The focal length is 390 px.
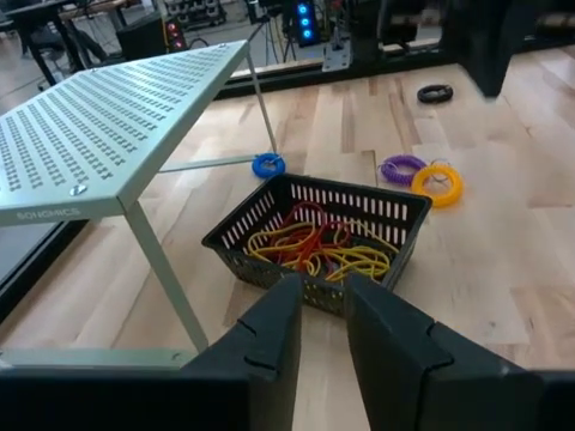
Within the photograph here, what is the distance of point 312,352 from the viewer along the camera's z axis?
0.903ft

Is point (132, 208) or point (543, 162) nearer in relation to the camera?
point (132, 208)

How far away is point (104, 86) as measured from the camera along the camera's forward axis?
1.314ft

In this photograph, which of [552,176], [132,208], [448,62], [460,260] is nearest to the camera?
[132,208]

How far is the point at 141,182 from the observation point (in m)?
0.22

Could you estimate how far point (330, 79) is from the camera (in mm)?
726

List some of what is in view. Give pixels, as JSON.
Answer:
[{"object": "black ring", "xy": [435, 93]}, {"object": "orange coil ring", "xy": [436, 182]}]

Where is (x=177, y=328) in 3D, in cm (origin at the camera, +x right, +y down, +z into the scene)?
(-9.0, 9.3, 31.8)

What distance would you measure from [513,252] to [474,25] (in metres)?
0.20

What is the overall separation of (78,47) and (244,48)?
14.824ft

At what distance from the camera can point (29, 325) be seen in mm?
358

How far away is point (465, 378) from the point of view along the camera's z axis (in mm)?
50

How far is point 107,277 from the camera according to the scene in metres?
0.39

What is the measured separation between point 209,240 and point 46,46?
4675 mm

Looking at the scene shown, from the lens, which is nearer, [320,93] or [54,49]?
[320,93]

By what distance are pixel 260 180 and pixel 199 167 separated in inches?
4.46

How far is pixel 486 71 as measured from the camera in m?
0.34

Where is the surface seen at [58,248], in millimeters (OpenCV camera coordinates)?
(-263, 38, 443)
